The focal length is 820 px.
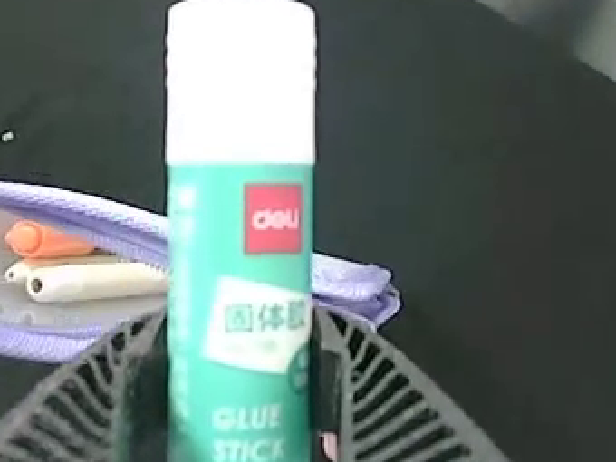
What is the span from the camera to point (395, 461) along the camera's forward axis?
0.099 m

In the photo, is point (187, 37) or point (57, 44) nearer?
point (187, 37)

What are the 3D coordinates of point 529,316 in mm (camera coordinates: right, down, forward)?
(108, 41, 407)

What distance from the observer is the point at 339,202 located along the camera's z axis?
435 mm

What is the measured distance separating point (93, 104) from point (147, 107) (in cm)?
3.1

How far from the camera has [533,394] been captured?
1.270 ft

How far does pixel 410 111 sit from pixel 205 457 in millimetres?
367

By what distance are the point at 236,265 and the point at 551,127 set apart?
1.248 feet

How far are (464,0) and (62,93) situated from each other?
0.252 metres

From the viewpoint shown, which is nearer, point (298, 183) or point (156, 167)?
point (298, 183)

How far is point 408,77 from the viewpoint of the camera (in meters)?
0.480

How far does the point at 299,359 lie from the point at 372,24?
1.321 feet

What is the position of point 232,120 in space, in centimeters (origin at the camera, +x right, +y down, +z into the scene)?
(-1.1, -1.6, 11.9)

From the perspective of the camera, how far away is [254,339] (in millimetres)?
121

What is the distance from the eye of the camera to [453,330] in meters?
0.401

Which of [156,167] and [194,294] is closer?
[194,294]

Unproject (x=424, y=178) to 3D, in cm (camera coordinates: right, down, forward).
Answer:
(6.3, -2.8, 44.5)

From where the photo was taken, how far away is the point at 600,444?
0.377m

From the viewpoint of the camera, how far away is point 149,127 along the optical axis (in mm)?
454

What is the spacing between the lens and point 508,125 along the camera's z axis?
465 mm
